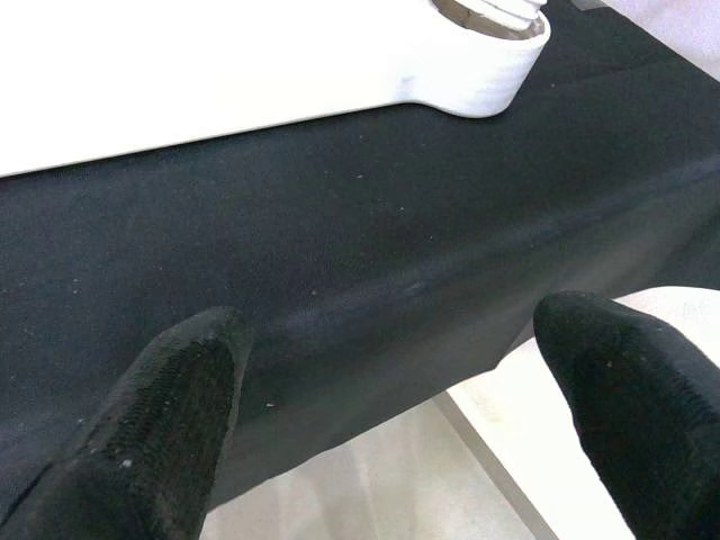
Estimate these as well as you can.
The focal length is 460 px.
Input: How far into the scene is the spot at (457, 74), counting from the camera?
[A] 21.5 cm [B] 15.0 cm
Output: [A]
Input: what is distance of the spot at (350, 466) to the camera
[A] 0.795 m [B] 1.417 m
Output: [A]
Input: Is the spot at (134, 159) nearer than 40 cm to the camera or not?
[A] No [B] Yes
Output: [B]
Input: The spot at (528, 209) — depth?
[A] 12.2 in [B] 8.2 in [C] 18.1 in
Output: [B]
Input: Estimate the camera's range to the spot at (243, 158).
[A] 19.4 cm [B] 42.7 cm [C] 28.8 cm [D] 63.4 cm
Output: [A]
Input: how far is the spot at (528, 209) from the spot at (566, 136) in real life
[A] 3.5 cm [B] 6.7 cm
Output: [B]
